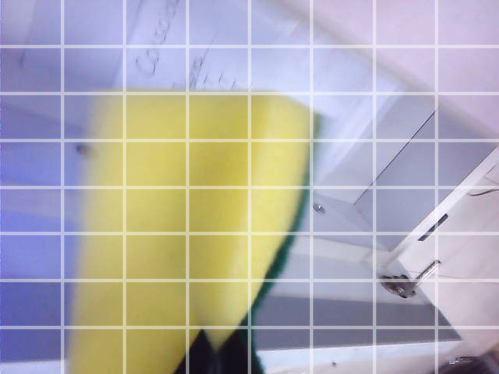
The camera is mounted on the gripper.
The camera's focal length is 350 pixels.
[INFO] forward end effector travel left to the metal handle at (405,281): 16.2 cm
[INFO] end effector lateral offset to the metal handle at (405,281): right by 13.8 cm
